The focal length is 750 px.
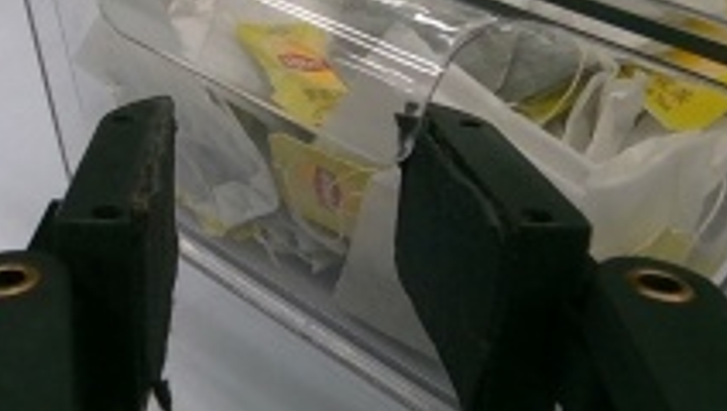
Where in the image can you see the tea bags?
(282, 70)

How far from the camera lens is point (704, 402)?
0.06 metres

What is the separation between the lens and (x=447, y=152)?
0.09m

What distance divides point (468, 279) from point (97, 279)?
0.132 ft

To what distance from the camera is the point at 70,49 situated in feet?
0.55

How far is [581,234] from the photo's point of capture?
0.08 metres

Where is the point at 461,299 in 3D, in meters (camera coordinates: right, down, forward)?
(0.010, 0.010, 0.088)

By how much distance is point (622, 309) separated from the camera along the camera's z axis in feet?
0.24

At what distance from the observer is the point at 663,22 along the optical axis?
3.02 inches

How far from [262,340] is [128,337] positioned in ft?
0.36

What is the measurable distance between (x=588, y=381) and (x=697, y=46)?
34 mm

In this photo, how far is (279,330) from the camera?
0.19 metres

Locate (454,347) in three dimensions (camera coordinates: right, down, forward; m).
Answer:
(0.010, 0.016, 0.090)

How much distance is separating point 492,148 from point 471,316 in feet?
0.07

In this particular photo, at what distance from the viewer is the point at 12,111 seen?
0.23 meters
